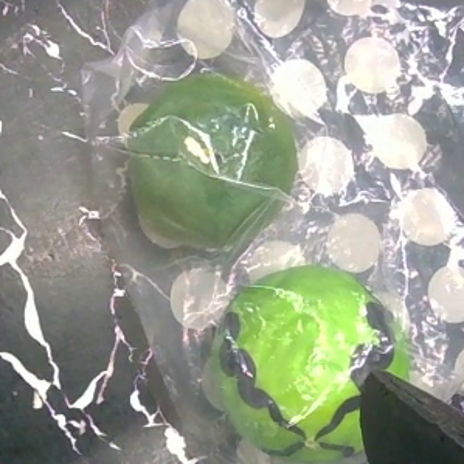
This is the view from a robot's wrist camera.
the green fruit at (213, 148) camera distance (inches):
10.4
grip width for the green fruit at (213, 148) (inches):
2.7
